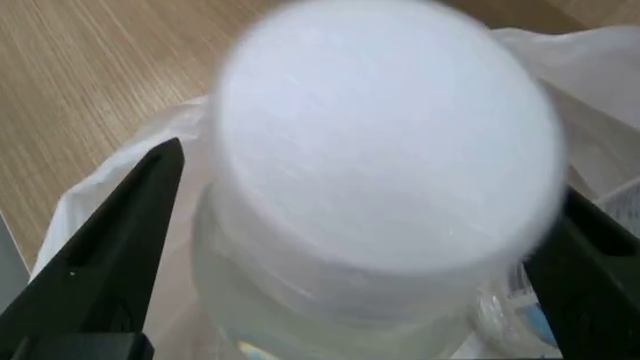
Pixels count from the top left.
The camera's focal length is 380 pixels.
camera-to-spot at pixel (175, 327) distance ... 20.2 cm
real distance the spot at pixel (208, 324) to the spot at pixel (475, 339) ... 15.4 cm
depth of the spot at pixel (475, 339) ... 22.5 cm
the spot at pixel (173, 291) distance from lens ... 20.7 cm
